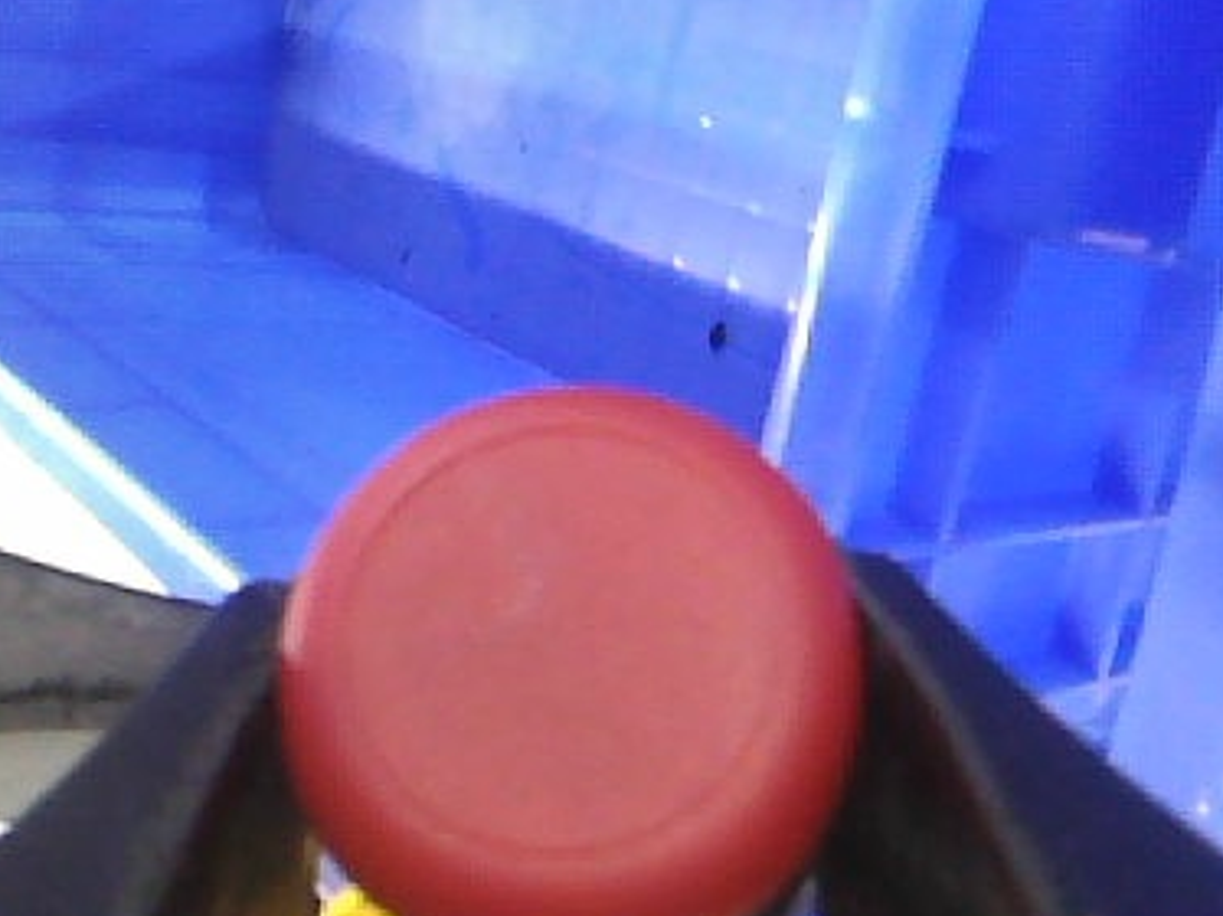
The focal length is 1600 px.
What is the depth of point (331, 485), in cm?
35.4
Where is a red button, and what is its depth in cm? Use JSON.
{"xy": [577, 646], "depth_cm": 9.8}
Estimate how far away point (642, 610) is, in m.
0.099
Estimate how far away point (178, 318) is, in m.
0.457
